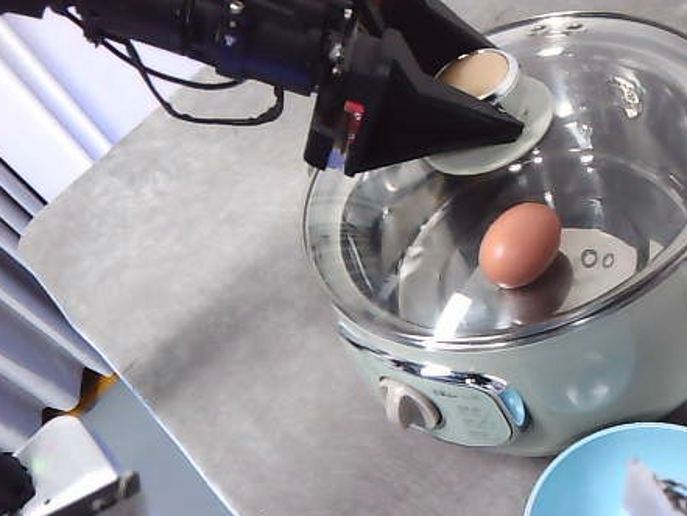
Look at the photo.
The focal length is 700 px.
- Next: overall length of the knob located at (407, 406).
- 1.4 inches
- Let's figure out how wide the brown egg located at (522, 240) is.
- 1.8 inches
